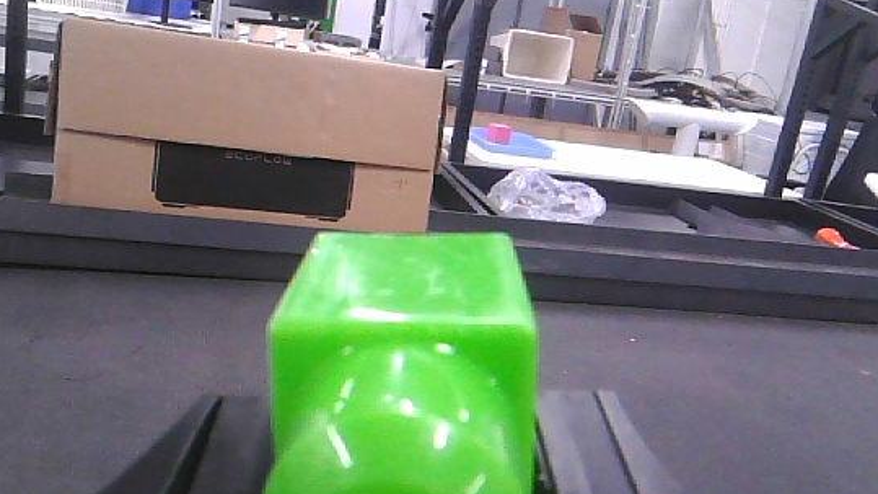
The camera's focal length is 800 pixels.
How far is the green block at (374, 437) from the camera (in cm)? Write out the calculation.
Real span ≈ 3.0 cm
Edge pixels: (272, 435), (535, 441)
Apparent span = √((535 − 272)² + (441 − 435)²) = 263 px
Distance from the camera = focal length × real span ÷ apparent span = 800 × 3.0 ÷ 263 = 9.1 cm
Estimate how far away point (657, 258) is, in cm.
108.3
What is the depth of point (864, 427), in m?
0.851
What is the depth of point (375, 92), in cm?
98.3
